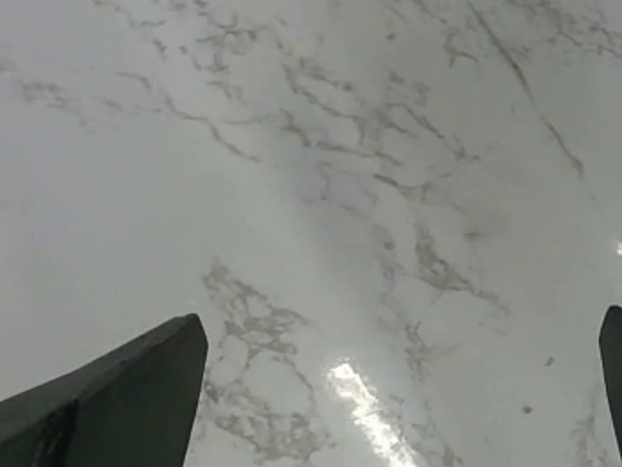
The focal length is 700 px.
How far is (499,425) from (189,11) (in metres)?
0.220

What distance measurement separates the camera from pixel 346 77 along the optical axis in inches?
11.62

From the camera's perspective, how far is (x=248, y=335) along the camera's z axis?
1.007ft

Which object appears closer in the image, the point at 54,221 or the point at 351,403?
the point at 351,403

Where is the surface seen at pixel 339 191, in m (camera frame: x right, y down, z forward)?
(0.013, -0.018, 0.298)

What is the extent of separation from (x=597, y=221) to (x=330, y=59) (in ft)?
0.430

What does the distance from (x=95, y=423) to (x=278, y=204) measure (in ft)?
0.671

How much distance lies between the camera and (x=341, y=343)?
0.300 meters

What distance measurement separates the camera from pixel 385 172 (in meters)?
0.294

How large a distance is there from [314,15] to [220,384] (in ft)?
0.534

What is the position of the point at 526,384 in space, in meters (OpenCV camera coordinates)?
(0.091, 0.064, 0.286)

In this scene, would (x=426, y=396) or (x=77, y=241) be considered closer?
(x=426, y=396)

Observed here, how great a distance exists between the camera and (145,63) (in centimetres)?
31.0

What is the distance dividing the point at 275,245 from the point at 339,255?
0.092 ft

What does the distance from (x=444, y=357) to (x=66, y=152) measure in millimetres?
185

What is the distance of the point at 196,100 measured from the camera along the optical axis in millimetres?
307

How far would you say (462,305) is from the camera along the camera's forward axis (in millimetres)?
290

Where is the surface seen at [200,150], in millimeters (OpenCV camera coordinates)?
(-46, -35, 308)

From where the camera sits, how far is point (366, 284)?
0.974 ft

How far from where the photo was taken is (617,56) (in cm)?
27.5
